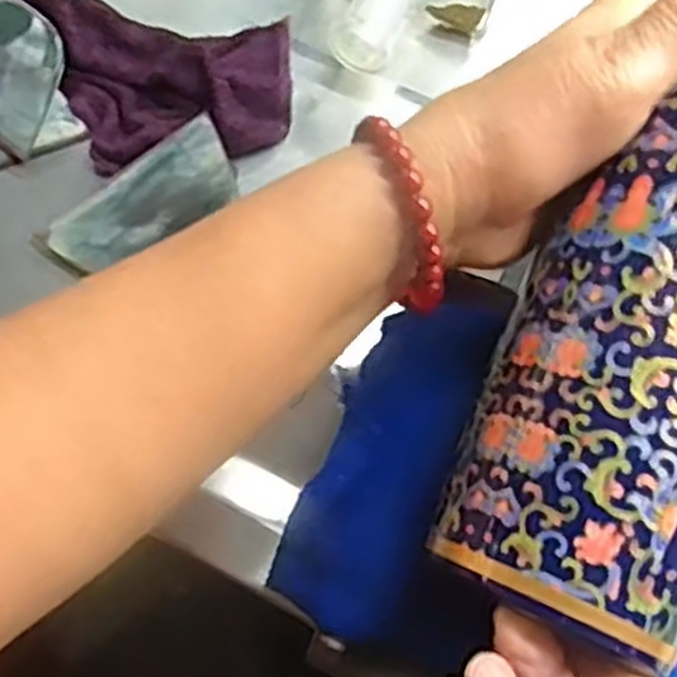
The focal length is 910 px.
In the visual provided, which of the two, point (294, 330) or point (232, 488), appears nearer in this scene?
point (294, 330)

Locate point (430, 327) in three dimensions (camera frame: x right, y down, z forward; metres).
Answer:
(0.034, -0.004, 0.337)

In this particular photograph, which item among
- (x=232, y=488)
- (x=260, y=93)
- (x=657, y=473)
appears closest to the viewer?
(x=657, y=473)

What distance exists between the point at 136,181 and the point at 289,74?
0.097 meters

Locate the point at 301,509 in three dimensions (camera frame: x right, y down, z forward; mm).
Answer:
(-13, 60, 317)

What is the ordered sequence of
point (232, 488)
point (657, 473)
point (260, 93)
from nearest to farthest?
point (657, 473) < point (260, 93) < point (232, 488)

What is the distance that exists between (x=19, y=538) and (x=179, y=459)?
0.049 m

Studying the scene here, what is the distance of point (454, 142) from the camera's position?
0.848 feet

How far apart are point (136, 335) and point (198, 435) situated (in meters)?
0.036

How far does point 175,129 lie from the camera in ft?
1.324

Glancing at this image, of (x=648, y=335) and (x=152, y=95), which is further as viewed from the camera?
(x=152, y=95)

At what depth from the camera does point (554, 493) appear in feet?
0.789

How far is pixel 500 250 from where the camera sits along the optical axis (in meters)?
0.289

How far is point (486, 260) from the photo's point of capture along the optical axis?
0.290 metres

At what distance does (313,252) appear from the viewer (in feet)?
0.835

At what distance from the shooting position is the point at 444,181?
0.258 m

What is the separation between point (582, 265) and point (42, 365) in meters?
0.153

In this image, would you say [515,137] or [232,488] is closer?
[515,137]

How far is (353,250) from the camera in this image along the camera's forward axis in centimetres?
25.8

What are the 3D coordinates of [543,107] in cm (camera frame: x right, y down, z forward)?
(5.6, -6.4, 25.4)

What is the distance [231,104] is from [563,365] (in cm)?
22.2

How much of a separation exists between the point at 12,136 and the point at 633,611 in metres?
0.325

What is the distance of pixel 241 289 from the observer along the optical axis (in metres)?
0.250
